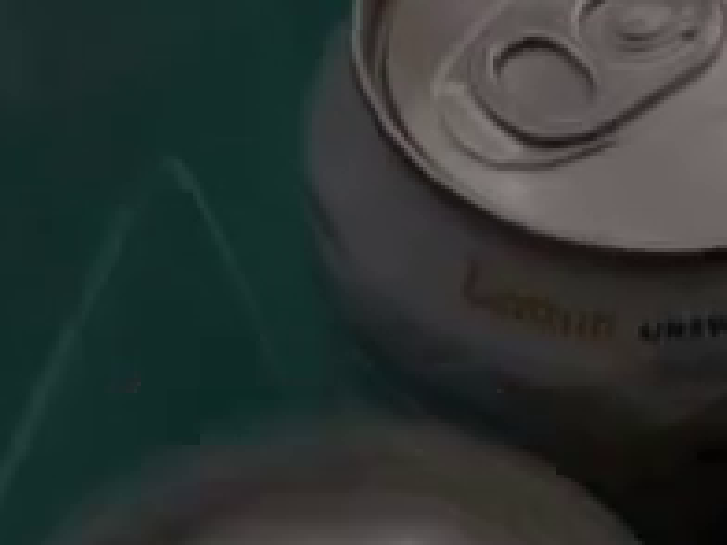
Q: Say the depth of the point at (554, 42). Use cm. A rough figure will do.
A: Roughly 13 cm from the viewpoint.
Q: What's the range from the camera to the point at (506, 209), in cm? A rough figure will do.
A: I'd estimate 12 cm.
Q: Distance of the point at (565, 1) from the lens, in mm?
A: Somewhere near 133 mm.
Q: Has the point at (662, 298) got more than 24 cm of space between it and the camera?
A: nope
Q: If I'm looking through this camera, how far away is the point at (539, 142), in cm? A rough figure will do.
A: The depth is 12 cm.
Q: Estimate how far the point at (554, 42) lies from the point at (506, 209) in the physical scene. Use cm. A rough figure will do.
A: About 2 cm, straight-line.
